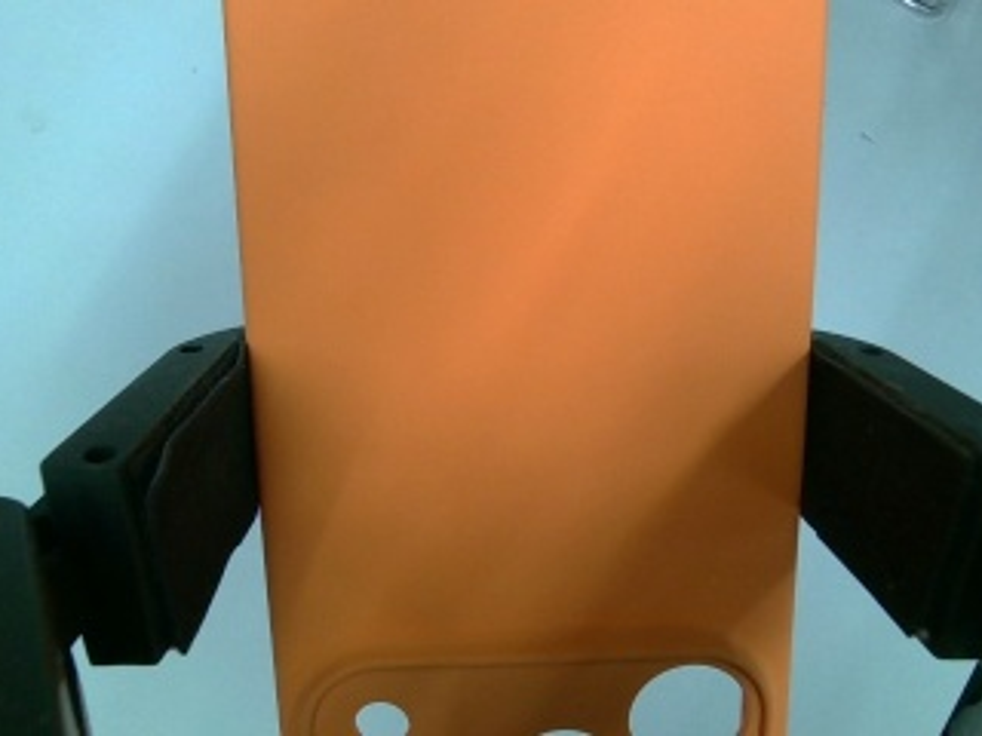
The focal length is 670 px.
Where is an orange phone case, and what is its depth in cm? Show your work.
Pixel: (529, 164)
Opposite edges: (253, 368), (805, 368)
Size in the image = 805 - 253 = 552 px
Actual size ≈ 7.0 cm
Depth = focal length · actual size / size in the image = 670 · 7.0 / 552 = 8.5 cm
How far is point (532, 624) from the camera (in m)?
0.089
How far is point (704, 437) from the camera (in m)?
0.085
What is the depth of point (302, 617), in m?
0.088
